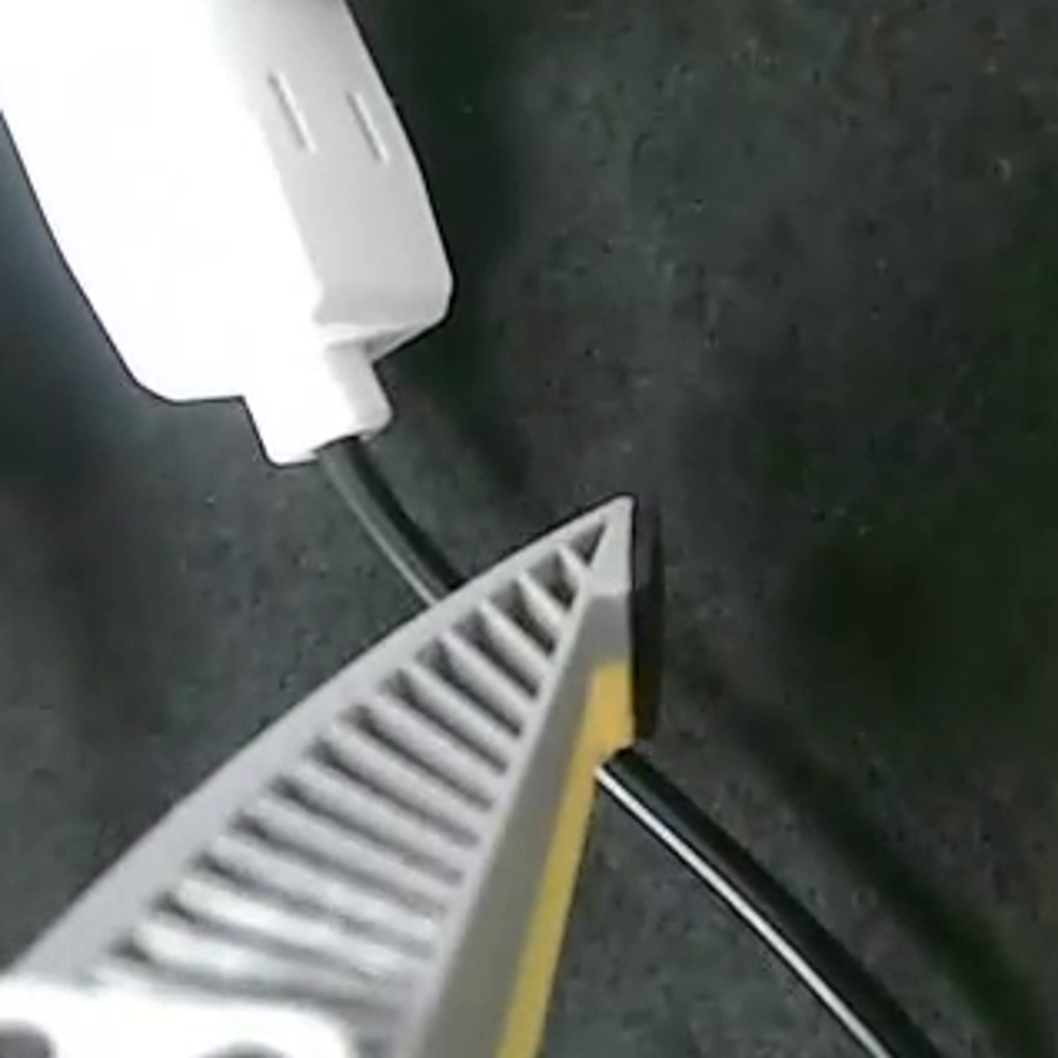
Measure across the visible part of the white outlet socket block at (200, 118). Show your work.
Physical size ≈ 3.0 cm
Endpoints: (39, 194), (361, 44)
Apparent size = √((361 − 39)² + (194 − 44)²) = 355 px
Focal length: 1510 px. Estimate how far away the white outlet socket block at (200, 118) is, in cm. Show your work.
Depth = focal length × physical size ÷ apparent size = 1510 × 3.0 ÷ 355 = 12.8 cm
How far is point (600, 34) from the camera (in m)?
0.141
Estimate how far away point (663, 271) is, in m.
0.139
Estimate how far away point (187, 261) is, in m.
0.124
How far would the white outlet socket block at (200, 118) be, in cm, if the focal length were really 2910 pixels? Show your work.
Depth = focal length × physical size ÷ apparent size = 2910 × 3.0 ÷ 355 = 24.6 cm
